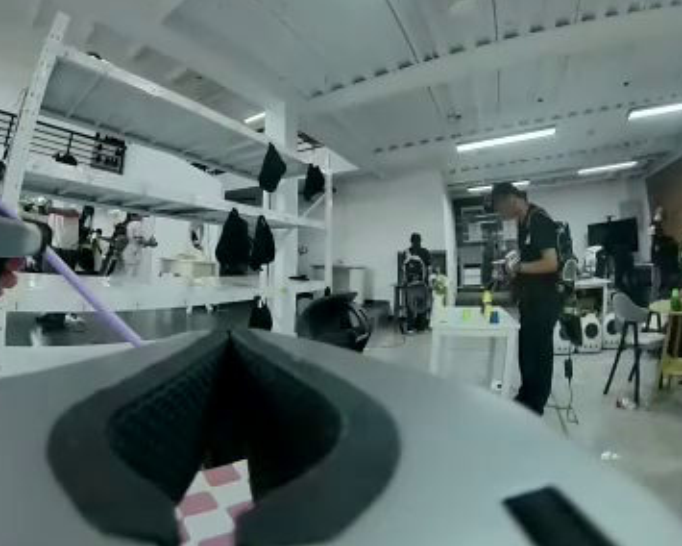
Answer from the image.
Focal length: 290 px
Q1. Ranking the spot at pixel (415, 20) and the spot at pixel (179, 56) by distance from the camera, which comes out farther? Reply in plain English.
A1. Looks like the spot at pixel (415, 20).

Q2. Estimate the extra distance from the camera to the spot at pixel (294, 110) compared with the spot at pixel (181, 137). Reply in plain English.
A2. It's 1.17 metres deeper.

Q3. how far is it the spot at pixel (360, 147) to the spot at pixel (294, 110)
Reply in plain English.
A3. Best guess: 1.68 metres.

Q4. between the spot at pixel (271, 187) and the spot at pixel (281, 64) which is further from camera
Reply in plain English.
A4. The spot at pixel (281, 64) lies farther out.

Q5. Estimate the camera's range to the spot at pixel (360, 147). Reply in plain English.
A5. Maybe 3.97 metres.

